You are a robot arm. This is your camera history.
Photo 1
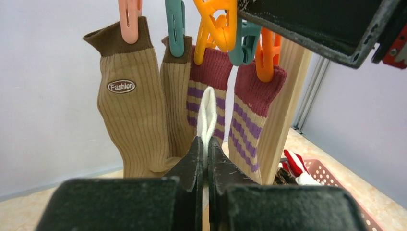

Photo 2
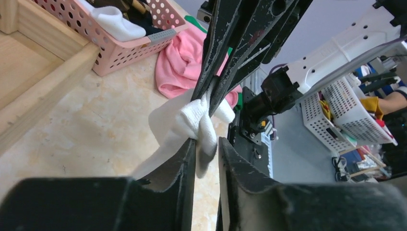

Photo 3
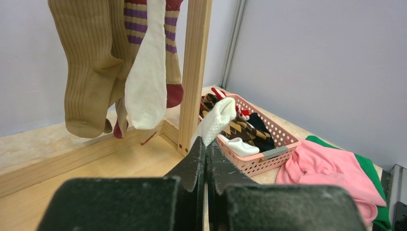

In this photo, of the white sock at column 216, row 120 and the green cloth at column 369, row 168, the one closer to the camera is the white sock.
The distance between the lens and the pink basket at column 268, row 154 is 46.0 cm.
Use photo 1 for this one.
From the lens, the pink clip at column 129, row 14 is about 17.7 cm away.
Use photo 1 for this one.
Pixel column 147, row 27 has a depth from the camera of 18.6 cm.
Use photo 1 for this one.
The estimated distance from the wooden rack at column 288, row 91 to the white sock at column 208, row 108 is 11.7 cm.
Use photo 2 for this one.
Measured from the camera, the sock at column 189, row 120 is 12.7 cm away.
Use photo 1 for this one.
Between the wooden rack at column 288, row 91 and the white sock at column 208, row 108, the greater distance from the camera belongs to the wooden rack.
